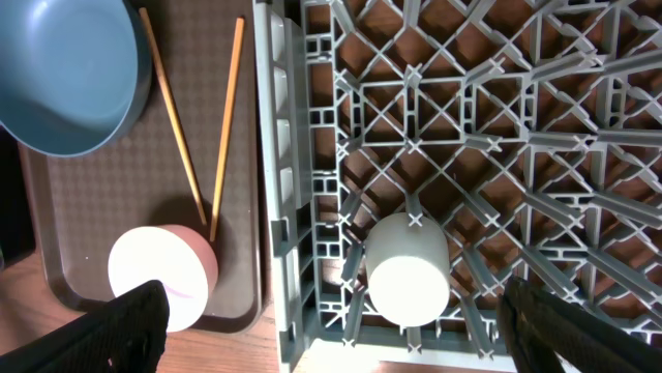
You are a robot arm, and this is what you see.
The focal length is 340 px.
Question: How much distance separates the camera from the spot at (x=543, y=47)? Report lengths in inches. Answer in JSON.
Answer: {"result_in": 11.3}

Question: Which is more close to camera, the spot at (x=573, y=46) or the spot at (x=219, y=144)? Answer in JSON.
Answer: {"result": "spot at (x=573, y=46)"}

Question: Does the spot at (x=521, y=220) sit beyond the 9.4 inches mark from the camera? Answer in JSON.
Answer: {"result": true}

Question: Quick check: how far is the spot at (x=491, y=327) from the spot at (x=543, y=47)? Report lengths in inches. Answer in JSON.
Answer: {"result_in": 10.4}

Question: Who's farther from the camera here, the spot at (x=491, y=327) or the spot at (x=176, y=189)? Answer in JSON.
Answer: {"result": "spot at (x=176, y=189)"}

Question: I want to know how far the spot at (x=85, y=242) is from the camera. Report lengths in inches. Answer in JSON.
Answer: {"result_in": 16.8}

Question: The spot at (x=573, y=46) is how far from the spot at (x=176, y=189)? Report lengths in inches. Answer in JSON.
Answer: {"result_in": 16.3}

